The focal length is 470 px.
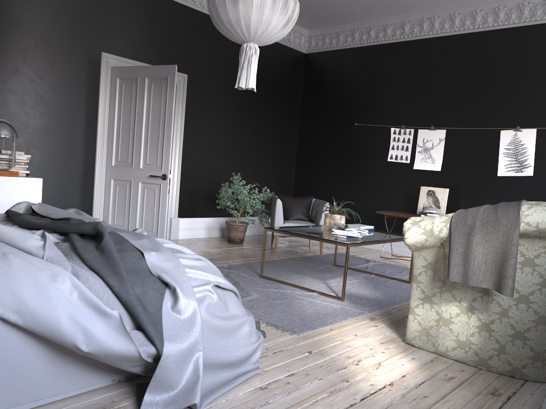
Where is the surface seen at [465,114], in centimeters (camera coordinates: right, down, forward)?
(293, -152, 718)

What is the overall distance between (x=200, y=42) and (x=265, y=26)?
12.6 feet

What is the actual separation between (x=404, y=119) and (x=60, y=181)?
5.34 meters

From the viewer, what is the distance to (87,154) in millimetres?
6188

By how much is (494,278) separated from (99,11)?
565 cm

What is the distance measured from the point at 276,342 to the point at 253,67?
225 cm

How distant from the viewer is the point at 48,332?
205 cm

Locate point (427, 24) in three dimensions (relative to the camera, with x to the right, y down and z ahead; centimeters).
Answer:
(246, -302, 752)

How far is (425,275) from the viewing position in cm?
335

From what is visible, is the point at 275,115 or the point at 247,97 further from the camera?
the point at 275,115

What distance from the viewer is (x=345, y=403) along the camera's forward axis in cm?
247

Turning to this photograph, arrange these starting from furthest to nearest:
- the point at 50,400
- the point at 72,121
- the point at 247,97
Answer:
the point at 247,97 → the point at 72,121 → the point at 50,400

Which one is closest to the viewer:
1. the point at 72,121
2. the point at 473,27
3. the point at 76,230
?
the point at 76,230

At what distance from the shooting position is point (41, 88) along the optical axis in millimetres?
5663

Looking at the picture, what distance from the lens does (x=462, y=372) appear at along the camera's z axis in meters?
3.03

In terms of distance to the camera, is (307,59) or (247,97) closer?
(247,97)

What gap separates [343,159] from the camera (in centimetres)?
864

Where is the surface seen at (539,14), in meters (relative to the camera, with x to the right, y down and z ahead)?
(3.64, -2.73, 6.47)

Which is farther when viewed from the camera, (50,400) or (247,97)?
(247,97)

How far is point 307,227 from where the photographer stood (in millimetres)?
5545

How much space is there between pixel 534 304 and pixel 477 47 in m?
5.33

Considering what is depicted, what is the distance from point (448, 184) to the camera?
736 cm

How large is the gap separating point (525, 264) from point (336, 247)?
338 cm
